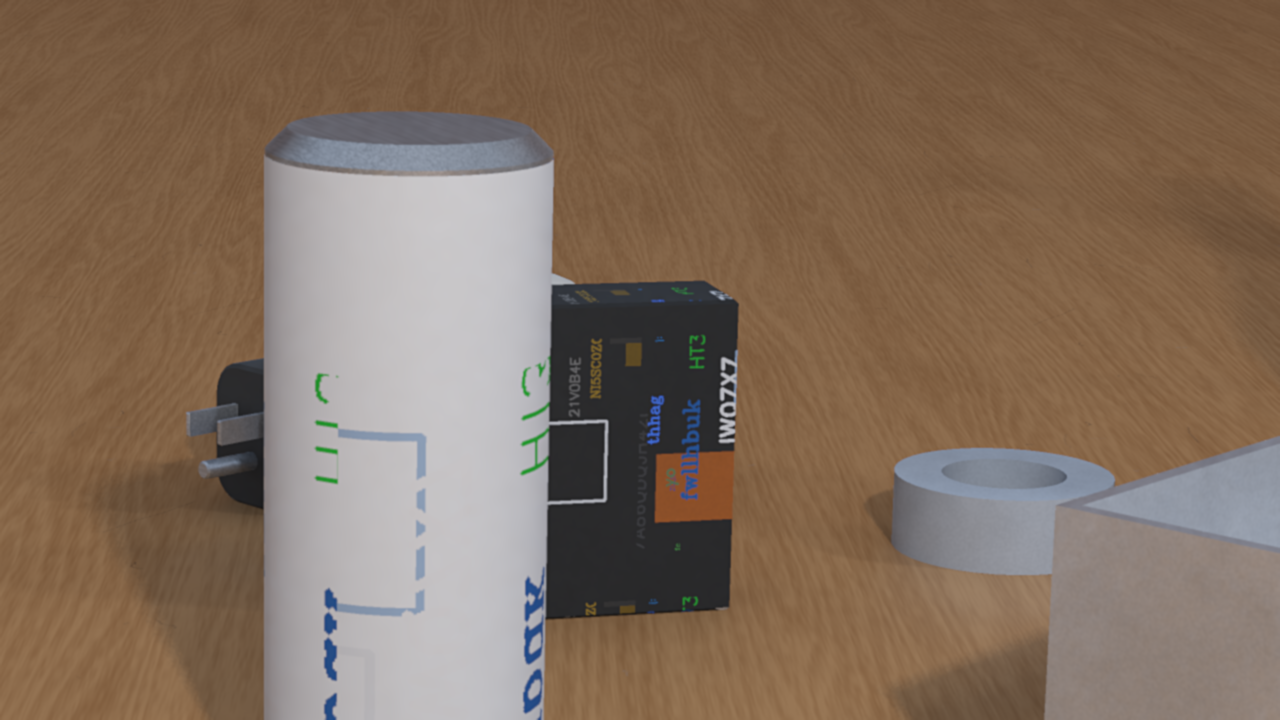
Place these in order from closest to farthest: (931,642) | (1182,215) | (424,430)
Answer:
1. (424,430)
2. (931,642)
3. (1182,215)

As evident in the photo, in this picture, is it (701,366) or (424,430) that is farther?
(701,366)

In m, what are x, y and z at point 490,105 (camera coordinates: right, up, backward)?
(-0.076, 0.129, -1.664)

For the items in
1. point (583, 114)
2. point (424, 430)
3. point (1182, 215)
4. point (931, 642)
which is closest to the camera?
point (424, 430)

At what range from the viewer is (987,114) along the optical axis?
65.99 inches

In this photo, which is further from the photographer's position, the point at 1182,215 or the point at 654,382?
the point at 1182,215

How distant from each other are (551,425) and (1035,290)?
1.547 feet

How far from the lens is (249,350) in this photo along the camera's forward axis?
105.6cm

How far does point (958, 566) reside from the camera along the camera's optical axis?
2.673 ft

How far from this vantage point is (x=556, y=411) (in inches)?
29.65

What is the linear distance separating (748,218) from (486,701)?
748 millimetres

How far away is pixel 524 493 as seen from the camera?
601 mm

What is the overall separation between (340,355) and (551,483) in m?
0.18

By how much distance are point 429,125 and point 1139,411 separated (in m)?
0.44

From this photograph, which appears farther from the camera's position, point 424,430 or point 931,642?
point 931,642

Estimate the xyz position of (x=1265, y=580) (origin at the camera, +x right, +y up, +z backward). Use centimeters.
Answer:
(10.6, -3.8, -55.7)

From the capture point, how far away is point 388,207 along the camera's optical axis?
577 mm

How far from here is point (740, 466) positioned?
3.007 ft

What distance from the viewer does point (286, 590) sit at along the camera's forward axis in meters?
0.60

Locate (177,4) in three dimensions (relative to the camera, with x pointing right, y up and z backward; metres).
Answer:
(-0.300, 0.230, -2.119)

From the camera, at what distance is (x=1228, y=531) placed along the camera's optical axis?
625 millimetres

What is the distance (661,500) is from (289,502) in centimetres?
18.1

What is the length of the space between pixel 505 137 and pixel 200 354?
473mm
